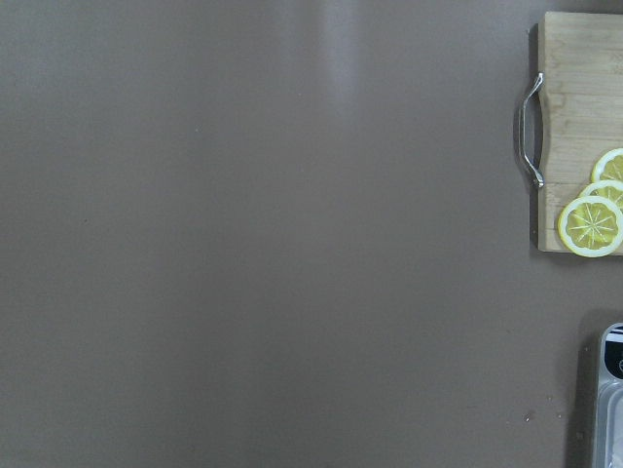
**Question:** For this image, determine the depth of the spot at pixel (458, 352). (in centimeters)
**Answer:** 43.9

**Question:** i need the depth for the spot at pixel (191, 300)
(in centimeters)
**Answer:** 45.2

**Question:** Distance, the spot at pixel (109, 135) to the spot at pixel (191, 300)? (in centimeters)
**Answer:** 19.3

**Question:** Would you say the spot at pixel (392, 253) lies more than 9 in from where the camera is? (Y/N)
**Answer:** Y

